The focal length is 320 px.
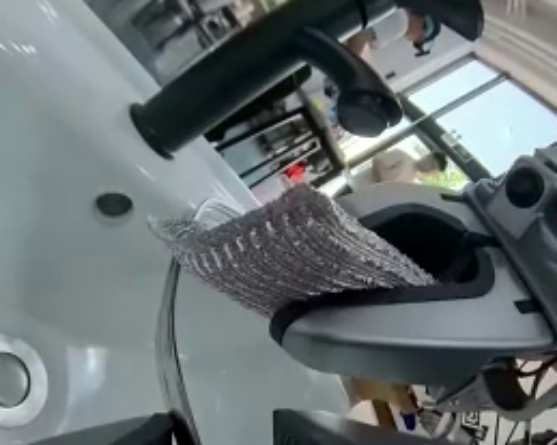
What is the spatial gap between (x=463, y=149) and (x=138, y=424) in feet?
16.83

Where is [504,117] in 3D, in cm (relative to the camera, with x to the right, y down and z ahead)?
(328.2, -153.8, 426.6)

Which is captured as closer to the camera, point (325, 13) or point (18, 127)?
point (18, 127)

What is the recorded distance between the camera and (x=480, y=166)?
409.9 cm

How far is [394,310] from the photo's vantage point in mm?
101

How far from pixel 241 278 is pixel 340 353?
0.04 m

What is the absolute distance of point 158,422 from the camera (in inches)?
3.41

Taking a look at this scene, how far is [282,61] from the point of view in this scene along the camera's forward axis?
17.7 cm

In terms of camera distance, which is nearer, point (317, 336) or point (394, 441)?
point (394, 441)

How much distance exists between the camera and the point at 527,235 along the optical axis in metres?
0.13

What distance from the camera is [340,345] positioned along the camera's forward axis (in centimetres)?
9.6

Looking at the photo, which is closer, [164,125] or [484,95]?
[164,125]

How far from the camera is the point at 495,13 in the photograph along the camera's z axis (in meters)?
4.36

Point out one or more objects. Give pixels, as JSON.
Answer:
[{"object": "drain", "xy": [3, 379]}]

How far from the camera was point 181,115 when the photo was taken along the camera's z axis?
187 millimetres

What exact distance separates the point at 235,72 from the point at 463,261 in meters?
0.15

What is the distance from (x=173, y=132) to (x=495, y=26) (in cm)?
626.4

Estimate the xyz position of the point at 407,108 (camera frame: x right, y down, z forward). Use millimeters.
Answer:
(2116, -1853, 5123)
